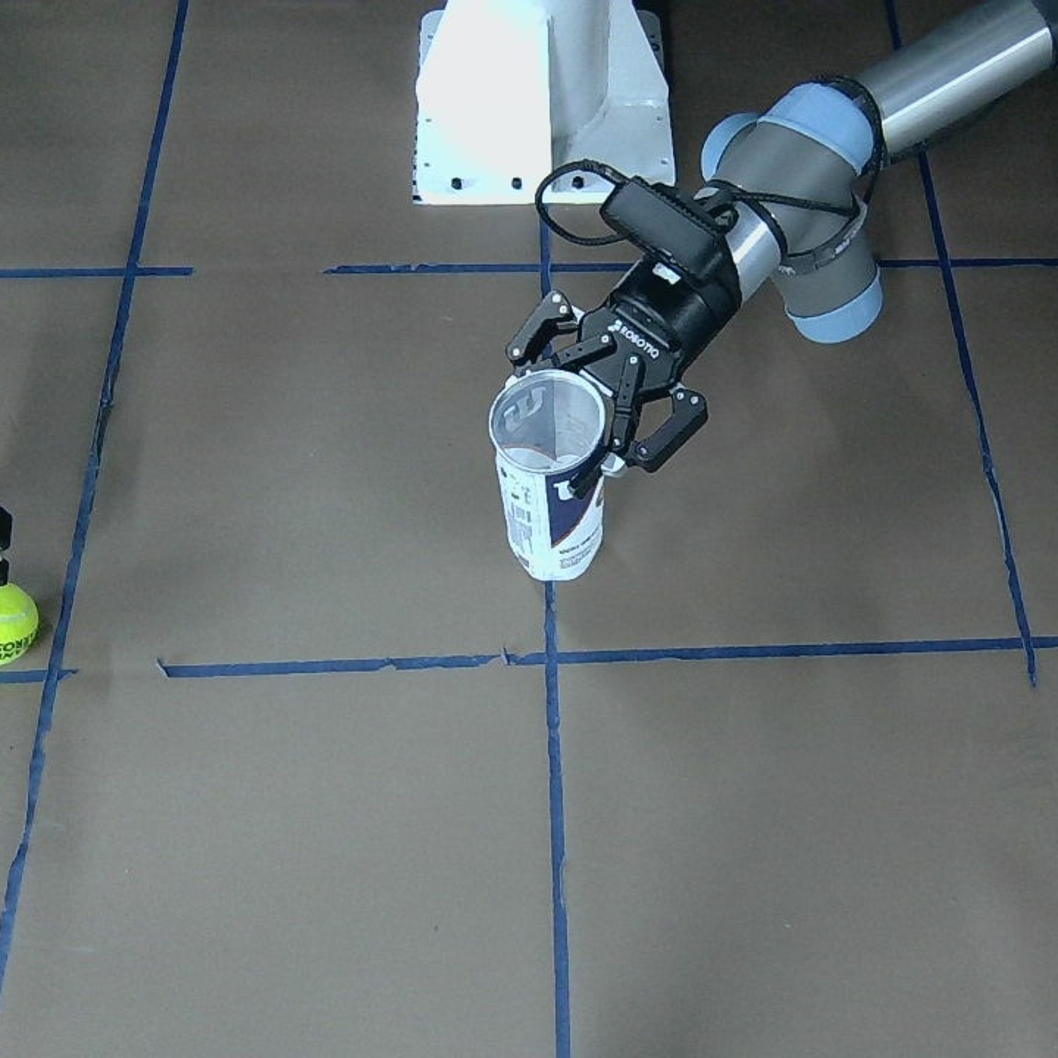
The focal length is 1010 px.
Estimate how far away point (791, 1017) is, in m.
0.730
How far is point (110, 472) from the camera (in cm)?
88.5
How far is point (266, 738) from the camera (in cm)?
79.9
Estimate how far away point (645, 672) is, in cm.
83.3
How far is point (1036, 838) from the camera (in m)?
0.790
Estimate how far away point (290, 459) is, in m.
0.897
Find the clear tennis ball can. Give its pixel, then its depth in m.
(547, 423), 0.738 m
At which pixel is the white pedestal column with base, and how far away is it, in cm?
(512, 94), 100.4 cm
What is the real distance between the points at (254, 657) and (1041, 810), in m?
0.643
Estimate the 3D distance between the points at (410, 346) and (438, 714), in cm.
35.9
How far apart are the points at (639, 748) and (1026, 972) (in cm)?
32.7
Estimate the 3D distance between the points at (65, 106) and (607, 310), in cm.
73.4
